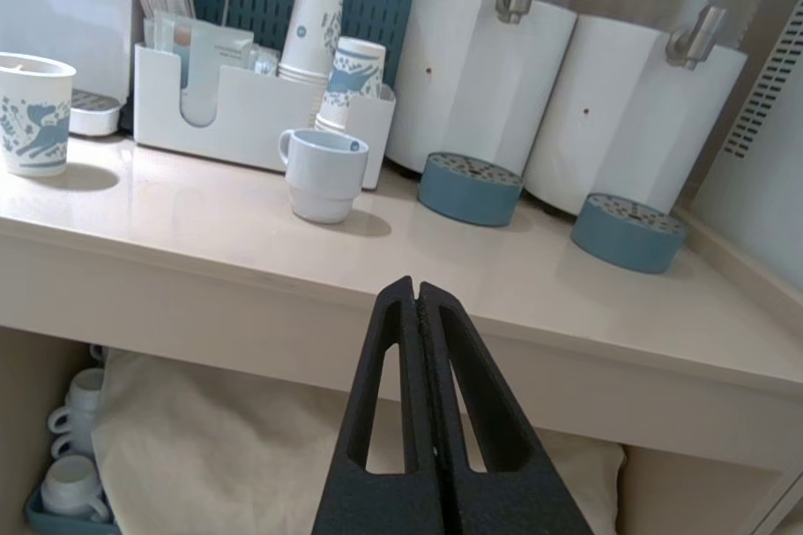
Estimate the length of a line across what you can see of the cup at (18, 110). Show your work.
Physical size ≈ 10.9 cm
Endpoints: (12, 173), (24, 55)
Size in the image = sqrt((24 - 12)^2 + (173 - 55)^2) = 119 px
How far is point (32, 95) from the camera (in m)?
0.47
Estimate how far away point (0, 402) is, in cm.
63.1
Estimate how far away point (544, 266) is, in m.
0.60
